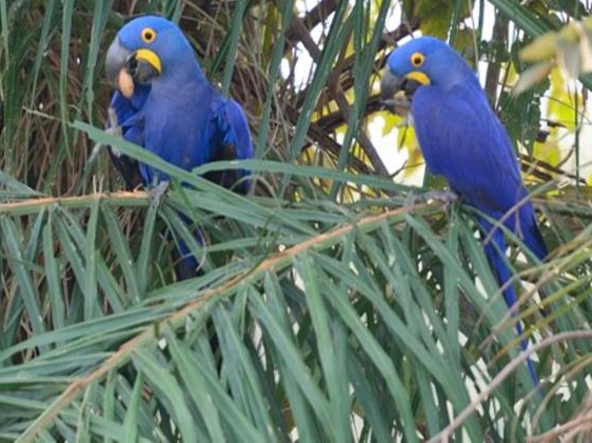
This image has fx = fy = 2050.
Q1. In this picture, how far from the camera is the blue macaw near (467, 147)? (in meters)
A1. 4.68 m

